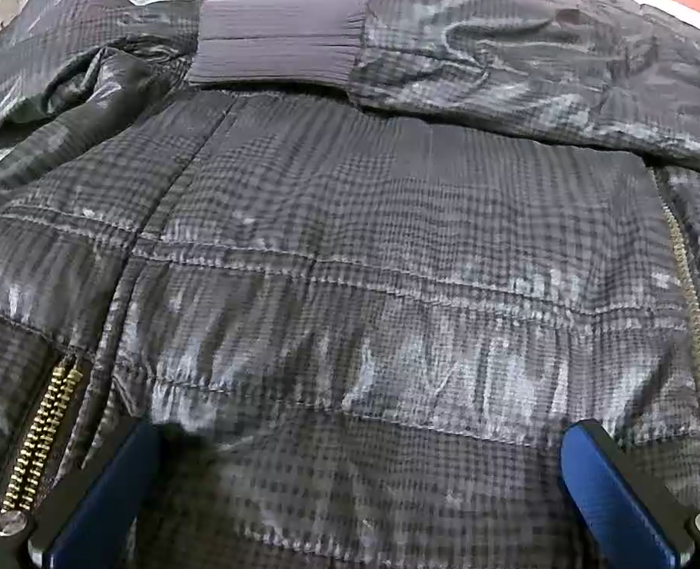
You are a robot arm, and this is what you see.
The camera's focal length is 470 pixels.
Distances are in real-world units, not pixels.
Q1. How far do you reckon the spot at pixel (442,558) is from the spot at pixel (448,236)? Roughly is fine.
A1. 8 cm.

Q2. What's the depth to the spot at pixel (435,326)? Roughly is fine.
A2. 10 cm.

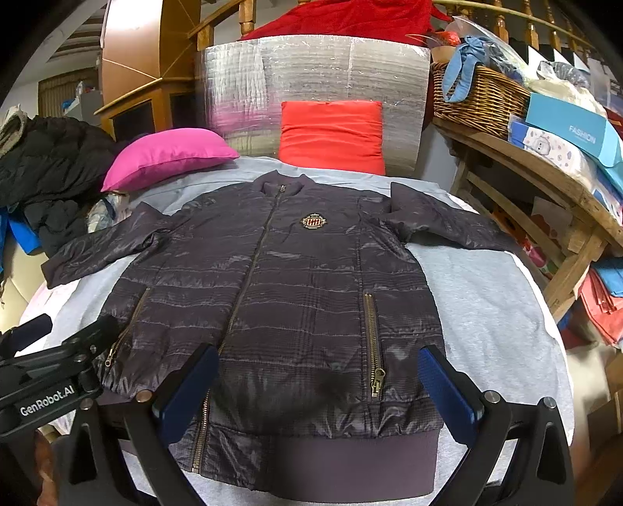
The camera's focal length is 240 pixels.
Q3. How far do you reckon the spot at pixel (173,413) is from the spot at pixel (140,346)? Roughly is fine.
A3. 26 cm.

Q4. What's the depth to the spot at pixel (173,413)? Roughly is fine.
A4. 6 cm.

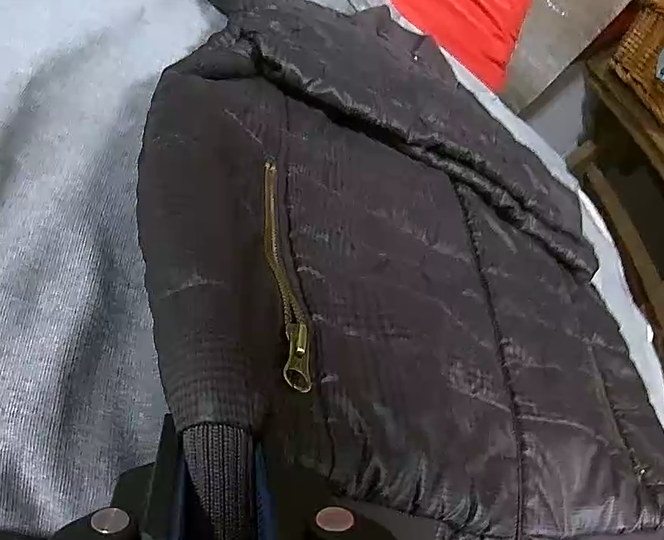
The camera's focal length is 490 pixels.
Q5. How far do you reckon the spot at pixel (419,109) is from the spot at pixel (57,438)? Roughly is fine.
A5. 36 cm.

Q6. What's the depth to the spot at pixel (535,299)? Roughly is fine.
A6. 37 cm.

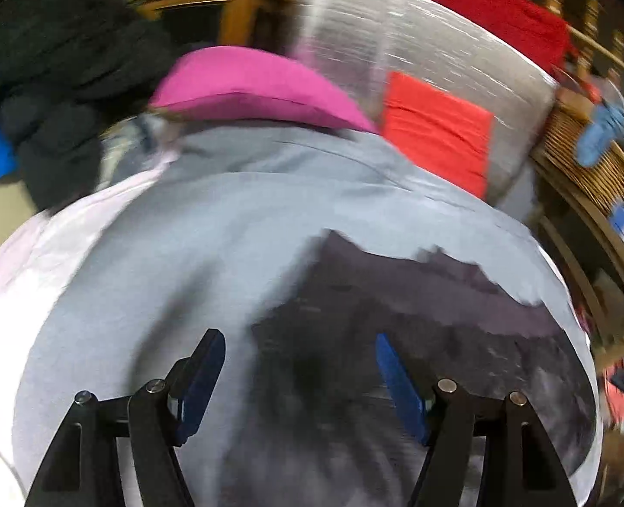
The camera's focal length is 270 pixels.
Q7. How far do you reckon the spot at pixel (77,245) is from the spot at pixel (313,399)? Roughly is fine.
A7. 36 cm.

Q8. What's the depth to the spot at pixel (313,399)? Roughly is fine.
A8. 18 cm.

